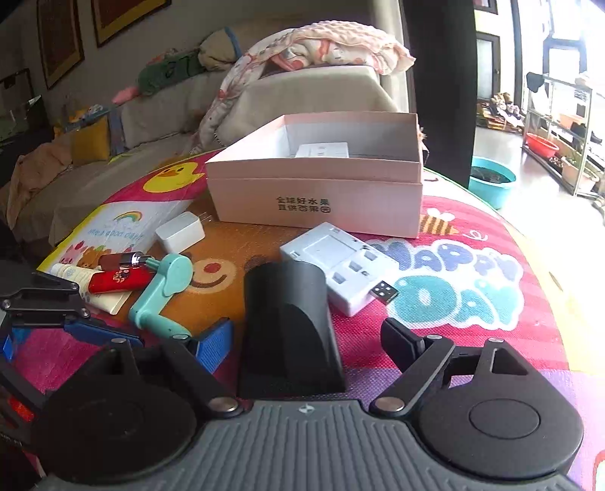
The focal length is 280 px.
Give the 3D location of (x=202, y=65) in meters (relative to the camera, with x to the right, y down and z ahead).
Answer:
(-0.455, -0.835, 0.972)

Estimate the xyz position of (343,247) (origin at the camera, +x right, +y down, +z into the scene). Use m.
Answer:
(0.027, -0.005, 0.204)

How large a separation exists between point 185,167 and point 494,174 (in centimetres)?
147.7

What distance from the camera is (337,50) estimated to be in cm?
44.5

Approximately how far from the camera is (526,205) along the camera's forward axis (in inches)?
46.84

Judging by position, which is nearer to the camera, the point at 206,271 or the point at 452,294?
the point at 452,294

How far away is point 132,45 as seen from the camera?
1.092 metres

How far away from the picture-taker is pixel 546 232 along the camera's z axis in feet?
3.313

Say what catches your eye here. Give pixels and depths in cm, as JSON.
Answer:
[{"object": "bright play mat", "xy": [472, 302], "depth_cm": 16.8}, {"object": "pink box", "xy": [317, 196], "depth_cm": 23.1}, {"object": "white flat gadget", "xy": [340, 264], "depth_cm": 19.1}]

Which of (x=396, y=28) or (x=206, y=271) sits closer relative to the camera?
(x=206, y=271)

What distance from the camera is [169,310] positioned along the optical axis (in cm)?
19.9

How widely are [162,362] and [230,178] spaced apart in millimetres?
200

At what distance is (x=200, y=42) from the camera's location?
1043 mm

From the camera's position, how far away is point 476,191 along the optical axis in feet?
3.641

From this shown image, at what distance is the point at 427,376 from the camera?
6.5 cm

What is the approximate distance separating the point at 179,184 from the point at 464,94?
96.0cm

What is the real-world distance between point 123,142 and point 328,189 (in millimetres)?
1594

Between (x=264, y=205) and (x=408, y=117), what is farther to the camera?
(x=408, y=117)
